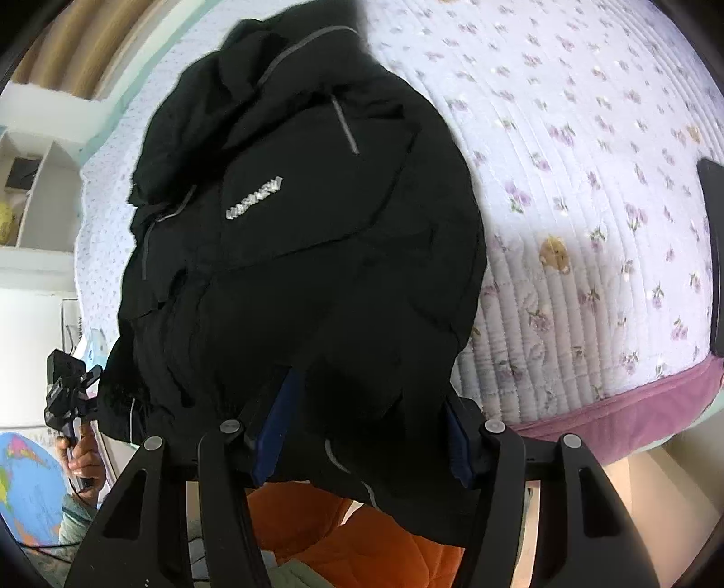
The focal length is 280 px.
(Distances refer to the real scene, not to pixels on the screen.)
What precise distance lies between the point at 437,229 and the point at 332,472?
184 millimetres

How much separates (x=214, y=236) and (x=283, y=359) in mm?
168

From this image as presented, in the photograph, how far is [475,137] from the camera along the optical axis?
16.0 cm

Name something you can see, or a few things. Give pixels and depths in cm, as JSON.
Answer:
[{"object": "white chest lettering", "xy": [250, 201], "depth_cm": 23.8}]

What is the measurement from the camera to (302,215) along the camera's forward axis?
20.6 cm

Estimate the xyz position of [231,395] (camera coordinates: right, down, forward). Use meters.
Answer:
(-0.105, 0.078, 0.201)

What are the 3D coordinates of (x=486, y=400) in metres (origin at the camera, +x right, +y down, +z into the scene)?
(0.079, 0.063, 0.154)

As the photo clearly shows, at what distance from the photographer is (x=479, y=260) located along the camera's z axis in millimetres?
151

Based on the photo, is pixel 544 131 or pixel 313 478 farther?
pixel 313 478

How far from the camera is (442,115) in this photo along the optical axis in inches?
6.67

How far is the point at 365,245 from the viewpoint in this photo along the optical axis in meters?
0.18

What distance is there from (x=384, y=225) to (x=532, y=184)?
0.11 meters

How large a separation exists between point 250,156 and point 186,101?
0.12 meters

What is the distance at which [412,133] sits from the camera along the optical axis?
6.59 inches

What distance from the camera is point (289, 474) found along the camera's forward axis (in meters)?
0.19

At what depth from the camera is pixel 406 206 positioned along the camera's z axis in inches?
6.74

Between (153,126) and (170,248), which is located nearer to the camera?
(153,126)
